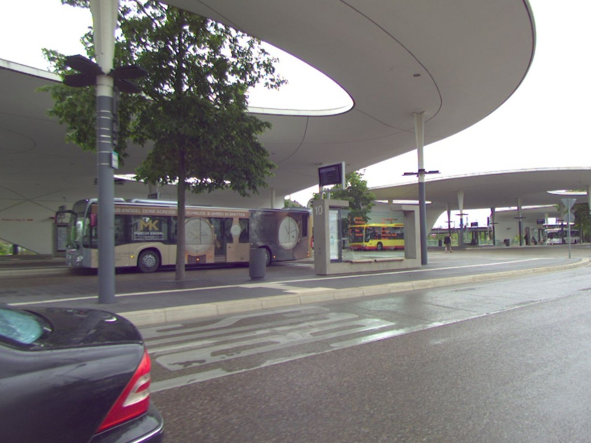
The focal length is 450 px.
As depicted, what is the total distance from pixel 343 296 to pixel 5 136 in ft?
75.7

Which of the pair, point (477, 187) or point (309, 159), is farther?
point (477, 187)

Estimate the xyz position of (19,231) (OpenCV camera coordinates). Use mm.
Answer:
(-25522, 913, 41513)

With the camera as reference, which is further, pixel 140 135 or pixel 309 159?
pixel 309 159

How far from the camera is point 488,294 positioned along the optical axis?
10776mm

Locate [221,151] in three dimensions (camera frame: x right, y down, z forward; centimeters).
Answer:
(-210, -194, 1292)

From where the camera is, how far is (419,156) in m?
21.6

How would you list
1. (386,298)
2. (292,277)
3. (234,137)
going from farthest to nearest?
(234,137)
(292,277)
(386,298)

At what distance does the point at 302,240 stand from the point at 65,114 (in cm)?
1405

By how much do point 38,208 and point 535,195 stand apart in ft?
204

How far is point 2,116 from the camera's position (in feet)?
67.8

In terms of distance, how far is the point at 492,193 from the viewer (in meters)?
58.6

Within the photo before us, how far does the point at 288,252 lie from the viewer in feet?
77.6

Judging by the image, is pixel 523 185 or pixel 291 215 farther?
pixel 523 185

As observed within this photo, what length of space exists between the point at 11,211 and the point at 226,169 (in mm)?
36820

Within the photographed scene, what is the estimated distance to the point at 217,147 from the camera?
12674 mm

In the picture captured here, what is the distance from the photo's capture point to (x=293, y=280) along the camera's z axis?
12944mm

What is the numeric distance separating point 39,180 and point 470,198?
53.7m

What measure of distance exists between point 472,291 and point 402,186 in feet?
141

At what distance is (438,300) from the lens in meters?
9.90

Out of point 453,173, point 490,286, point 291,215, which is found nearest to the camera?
point 490,286

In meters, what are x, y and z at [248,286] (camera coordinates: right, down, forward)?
(-1.17, 1.55, 11.10)

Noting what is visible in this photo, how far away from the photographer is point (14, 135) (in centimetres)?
2406
